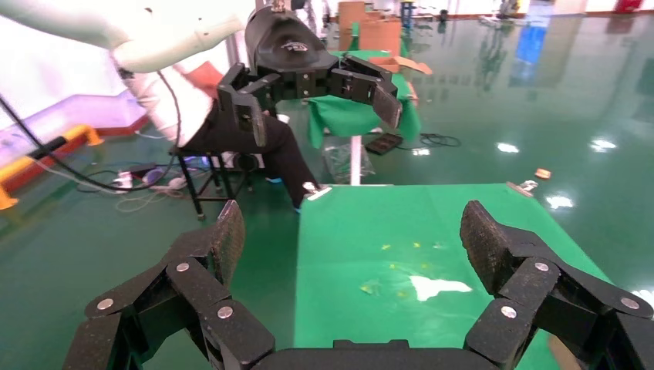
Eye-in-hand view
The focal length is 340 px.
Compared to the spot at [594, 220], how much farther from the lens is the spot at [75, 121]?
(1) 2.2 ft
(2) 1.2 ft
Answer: 2
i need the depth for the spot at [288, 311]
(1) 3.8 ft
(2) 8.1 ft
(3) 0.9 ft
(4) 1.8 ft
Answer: 1
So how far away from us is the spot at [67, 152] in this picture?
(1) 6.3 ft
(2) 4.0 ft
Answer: 1
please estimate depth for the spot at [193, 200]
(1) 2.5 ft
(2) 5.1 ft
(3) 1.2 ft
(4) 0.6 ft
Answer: 2
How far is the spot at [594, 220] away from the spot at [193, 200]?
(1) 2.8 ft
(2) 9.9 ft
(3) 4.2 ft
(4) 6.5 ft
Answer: 4
